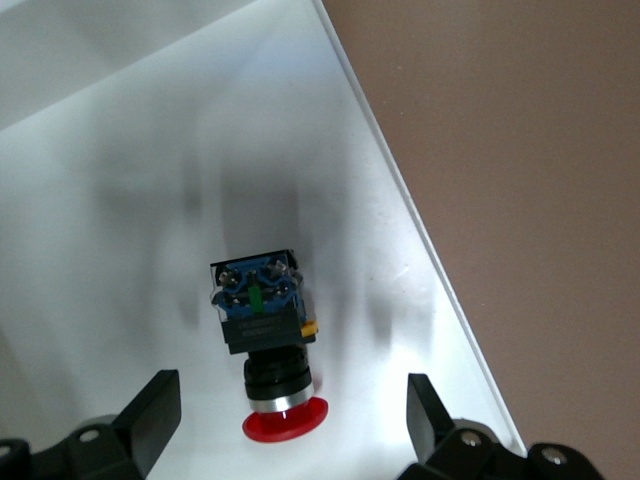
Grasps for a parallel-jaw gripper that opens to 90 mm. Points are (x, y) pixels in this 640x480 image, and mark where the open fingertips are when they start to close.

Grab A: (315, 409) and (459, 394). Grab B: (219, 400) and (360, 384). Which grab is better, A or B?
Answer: B

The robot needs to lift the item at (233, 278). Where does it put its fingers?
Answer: [[221, 342], [343, 318]]

